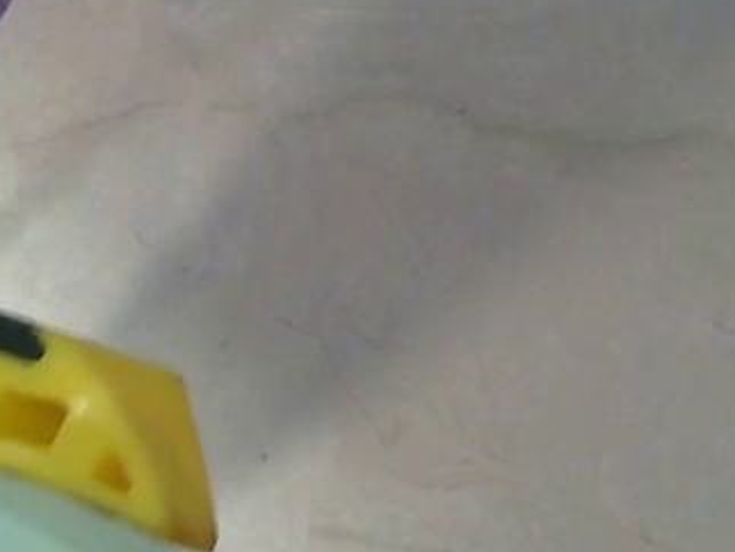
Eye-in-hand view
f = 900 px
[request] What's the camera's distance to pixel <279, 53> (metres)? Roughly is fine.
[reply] 0.47m
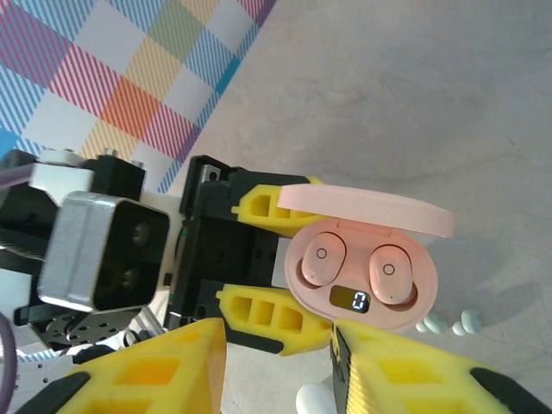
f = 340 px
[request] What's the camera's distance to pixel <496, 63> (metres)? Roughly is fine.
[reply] 0.38m
